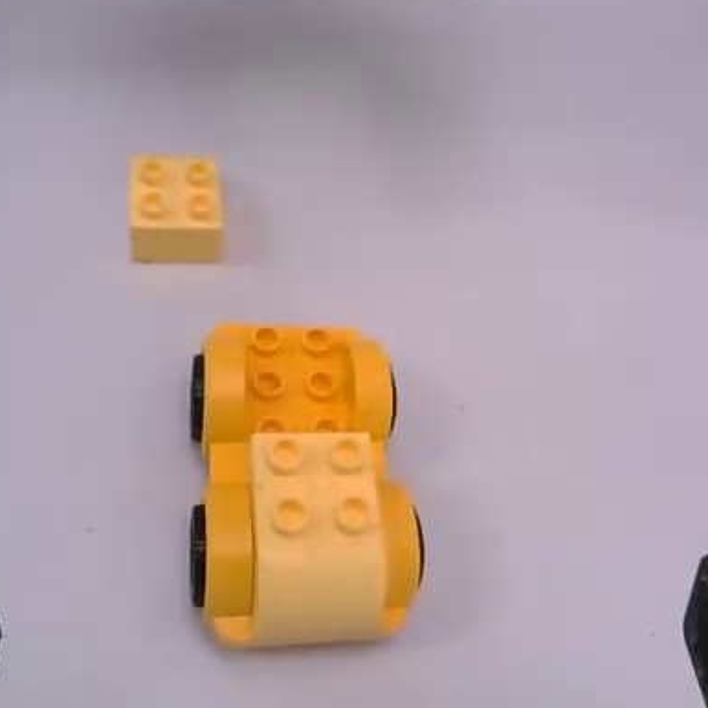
- Compared with the right side of the image, does the left side show less or more of the studded yellow block located at (175, 191)?
- More.
- Which side edge of the image is the studded yellow block located at (175, 191) not close to, left or right?
- Right.
